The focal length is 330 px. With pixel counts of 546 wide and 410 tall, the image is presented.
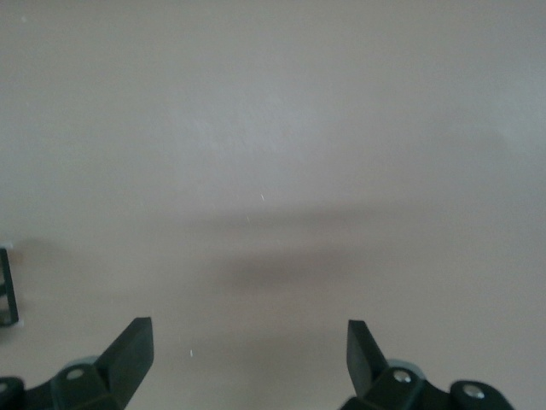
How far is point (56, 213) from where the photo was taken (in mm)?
533

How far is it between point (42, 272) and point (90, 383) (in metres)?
0.551

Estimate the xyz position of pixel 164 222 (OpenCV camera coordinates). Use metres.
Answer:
(-0.182, 0.027, 0.541)

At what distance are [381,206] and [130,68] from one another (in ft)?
1.505

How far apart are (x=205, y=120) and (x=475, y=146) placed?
44.7 centimetres

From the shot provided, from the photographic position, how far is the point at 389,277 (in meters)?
0.566

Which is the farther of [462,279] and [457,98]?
[462,279]

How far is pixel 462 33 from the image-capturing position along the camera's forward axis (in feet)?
1.713

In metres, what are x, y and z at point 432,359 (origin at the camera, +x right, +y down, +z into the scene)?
(0.281, 0.273, 0.586)

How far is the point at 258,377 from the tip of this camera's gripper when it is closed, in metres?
0.480

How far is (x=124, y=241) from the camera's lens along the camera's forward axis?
0.542 m

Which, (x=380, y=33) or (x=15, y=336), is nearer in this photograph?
(x=380, y=33)

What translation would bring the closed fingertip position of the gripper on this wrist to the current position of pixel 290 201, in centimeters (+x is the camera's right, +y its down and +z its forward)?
(3.6, -6.8, 38.1)

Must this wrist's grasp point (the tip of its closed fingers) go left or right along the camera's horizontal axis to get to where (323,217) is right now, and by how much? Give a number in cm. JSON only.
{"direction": "right", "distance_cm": 9.2}

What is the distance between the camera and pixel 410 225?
55.7cm

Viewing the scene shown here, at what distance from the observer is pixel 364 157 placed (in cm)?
54.0

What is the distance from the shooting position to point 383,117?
1.751 feet

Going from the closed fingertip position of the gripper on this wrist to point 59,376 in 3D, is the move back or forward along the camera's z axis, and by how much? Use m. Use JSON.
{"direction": "back", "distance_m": 0.055}

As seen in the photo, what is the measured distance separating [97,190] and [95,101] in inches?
5.50

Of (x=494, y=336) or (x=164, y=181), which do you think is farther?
(x=494, y=336)

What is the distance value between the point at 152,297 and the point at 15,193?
275 millimetres

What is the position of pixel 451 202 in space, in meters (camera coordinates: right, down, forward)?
(0.298, -0.007, 0.554)

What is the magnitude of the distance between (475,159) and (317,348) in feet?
1.373

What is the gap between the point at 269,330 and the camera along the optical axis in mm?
569

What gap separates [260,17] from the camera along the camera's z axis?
508 mm
